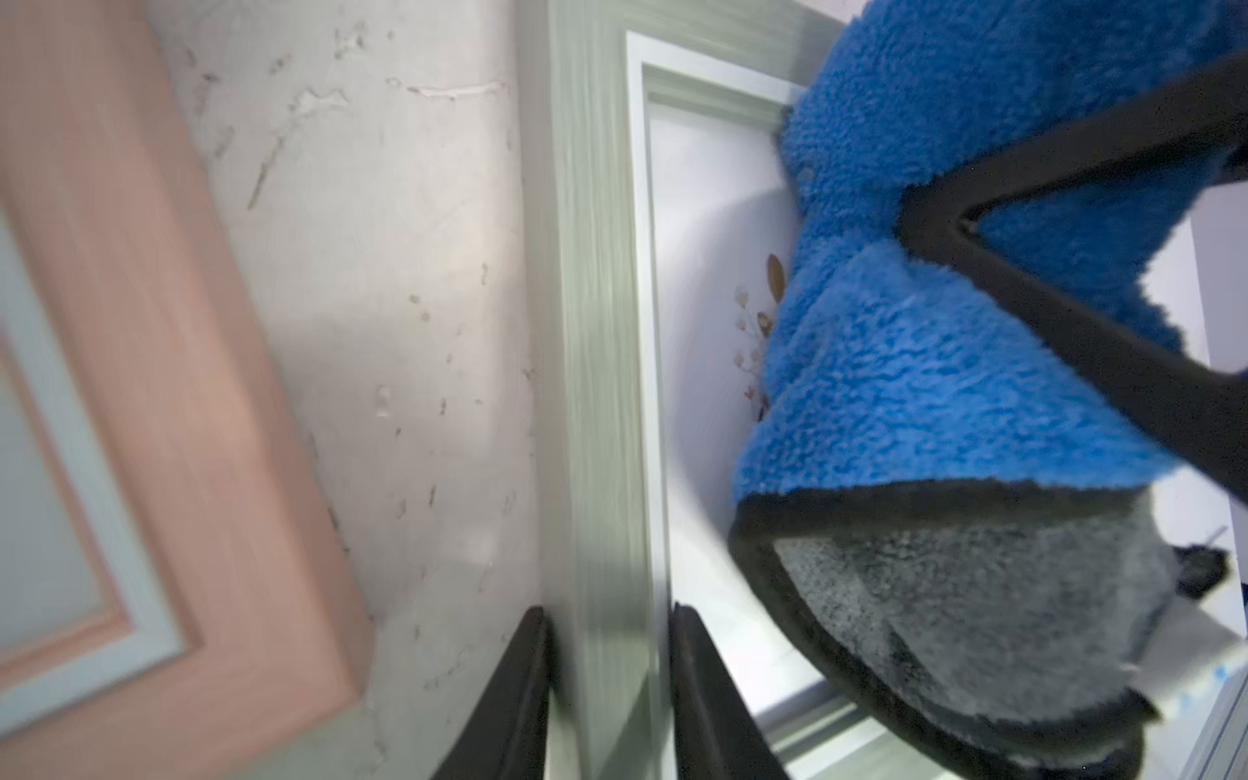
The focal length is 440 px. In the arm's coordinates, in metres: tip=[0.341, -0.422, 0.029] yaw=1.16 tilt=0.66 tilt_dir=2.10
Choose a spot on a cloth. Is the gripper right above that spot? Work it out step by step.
Cloth: at (945, 372)
Spot straight below the gripper: (618, 630)
Offset right in the image ≈ 0.042 m
Offset up in the image ≈ 0.051 m
Image right, in the arm's axes = (cos(yaw), sin(yaw)) = (cos(1.16), sin(1.16)) = (0.399, 0.917)
Image up, in the arm's axes = (-sin(yaw), cos(yaw)) = (-0.917, 0.399)
Move = offset right × image right + offset up × image up = 0.042 × (0.399, 0.917) + 0.051 × (-0.917, 0.399) = (-0.030, 0.059) m
Goal = tip + move = (0.341, -0.422) + (-0.030, 0.059) = (0.311, -0.363) m
Distance to move = √((-0.030)² + 0.059²) = 0.066 m
Lined up (within 0.02 m)? 0.066 ≥ 0.02, so no
